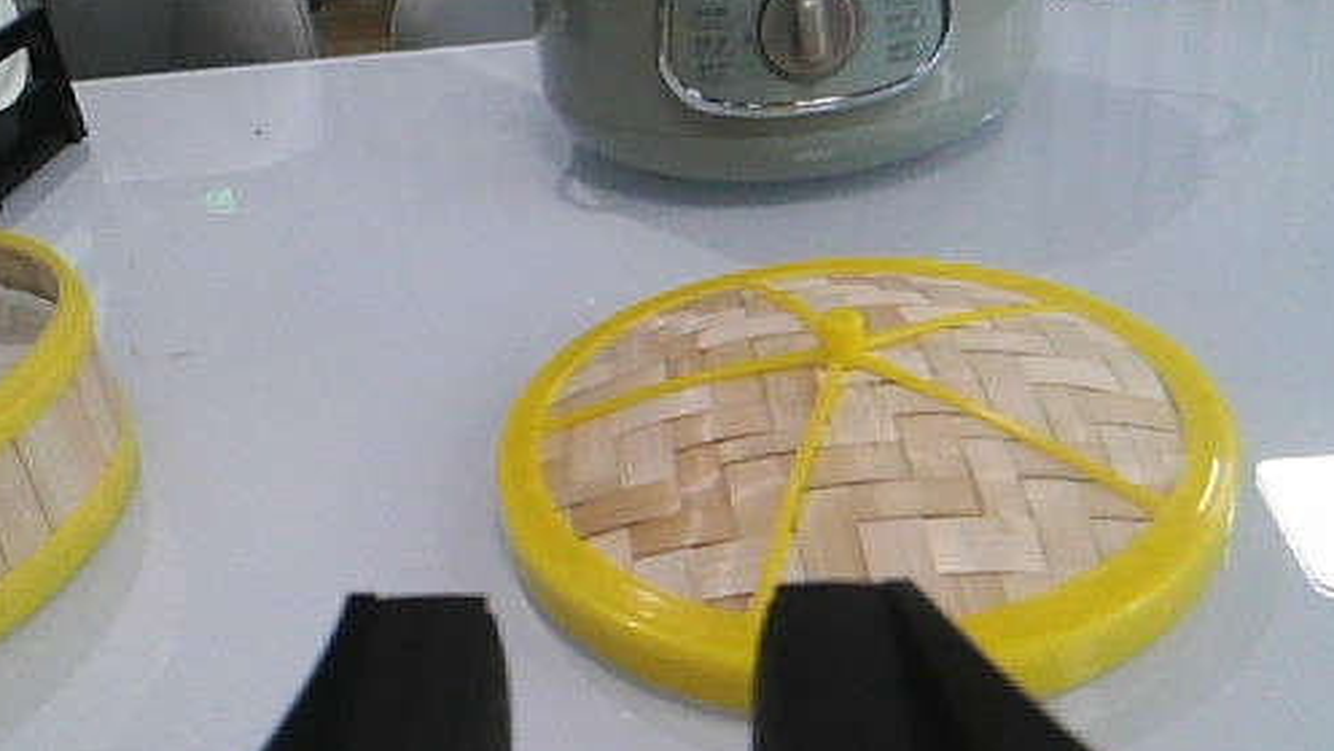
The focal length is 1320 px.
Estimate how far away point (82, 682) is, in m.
0.377
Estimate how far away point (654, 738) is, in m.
0.333
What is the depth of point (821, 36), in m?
0.541
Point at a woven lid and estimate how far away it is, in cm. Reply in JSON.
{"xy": [972, 434], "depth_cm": 37.3}
